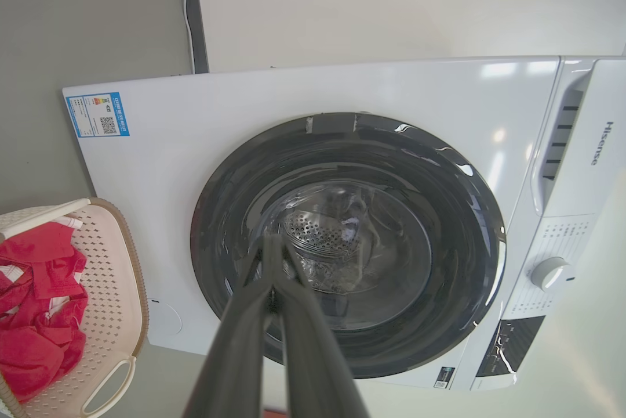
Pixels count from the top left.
Find the true width of the blue-edged label at 97,111. [cm] Round it. -> 6 centimeters.
which of the basket at 117,346 and the white washing machine at 427,169 does the camera see from farther away -> The basket.
Camera distance of the blue-edged label at 97,111? [cm] Round it. -> 43 centimeters.
